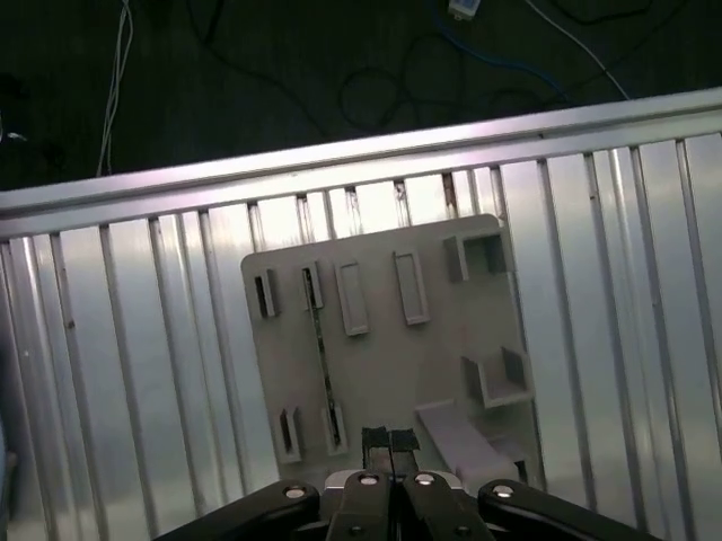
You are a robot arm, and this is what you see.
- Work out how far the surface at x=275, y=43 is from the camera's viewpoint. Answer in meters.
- 1.167 m.
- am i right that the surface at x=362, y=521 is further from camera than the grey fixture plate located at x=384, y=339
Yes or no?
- No.
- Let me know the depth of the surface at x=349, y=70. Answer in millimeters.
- 1173 mm.
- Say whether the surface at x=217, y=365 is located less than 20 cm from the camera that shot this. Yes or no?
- No.
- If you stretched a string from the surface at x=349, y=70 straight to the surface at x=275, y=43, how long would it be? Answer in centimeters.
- 20.6 cm.
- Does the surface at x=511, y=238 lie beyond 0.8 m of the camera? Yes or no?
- No.
